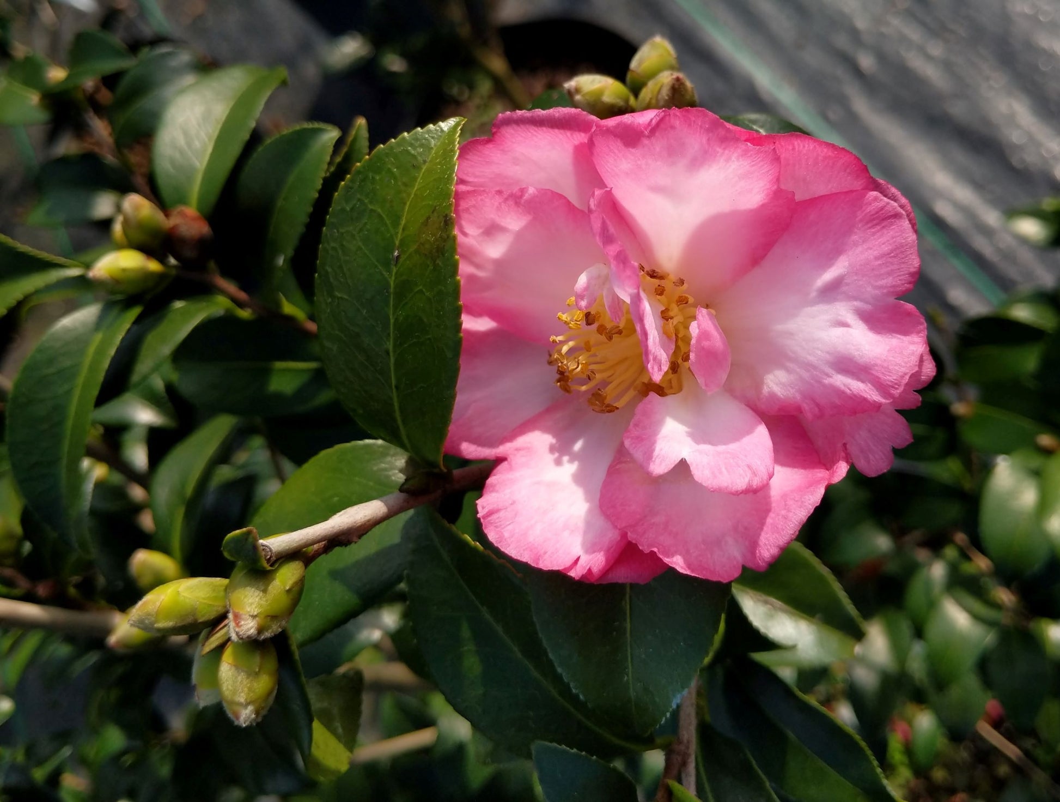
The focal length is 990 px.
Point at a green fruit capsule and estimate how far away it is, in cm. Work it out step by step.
Pixel: (180, 606)
Edges: (129, 621), (224, 593)
Apparent size = sqrt((224 - 129)^2 + (621 - 593)^2) = 99 px
True size ≈ 1.4 cm
Depth = focal length * true size / apparent size = 990 * 1.4 / 99 = 14.0 cm
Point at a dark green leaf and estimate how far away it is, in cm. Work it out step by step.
Pixel: (393, 292)
Edges: (393, 441), (396, 139)
Apparent size = sqrt((396 - 393)^2 + (441 - 139)^2) = 302 px
True size ≈ 4.7 cm
Depth = focal length * true size / apparent size = 990 * 4.7 / 302 = 15.4 cm
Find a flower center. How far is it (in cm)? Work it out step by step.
Pixel: (619, 347)
Edges: (556, 386), (693, 303)
Apparent size = sqrt((693 - 556)^2 + (386 - 303)^2) = 160 px
True size ≈ 2.9 cm
Depth = focal length * true size / apparent size = 990 * 2.9 / 160 = 17.9 cm
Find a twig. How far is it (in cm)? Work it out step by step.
Pixel: (365, 518)
Edges: (265, 556), (492, 469)
Apparent size = sqrt((492 - 265)^2 + (556 - 469)^2) = 243 px
True size ≈ 3.6 cm
Depth = focal length * true size / apparent size = 990 * 3.6 / 243 = 14.7 cm
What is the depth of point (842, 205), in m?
0.149
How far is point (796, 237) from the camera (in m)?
0.157
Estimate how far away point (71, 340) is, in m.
0.192
